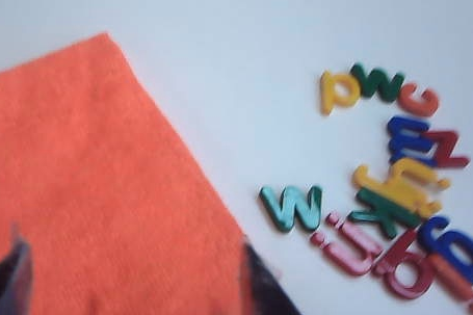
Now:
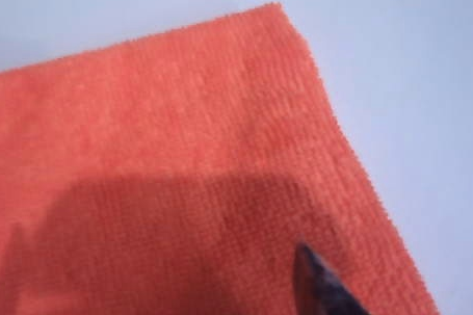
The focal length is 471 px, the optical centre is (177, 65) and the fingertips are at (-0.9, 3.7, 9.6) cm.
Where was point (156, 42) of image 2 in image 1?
[39, 62]
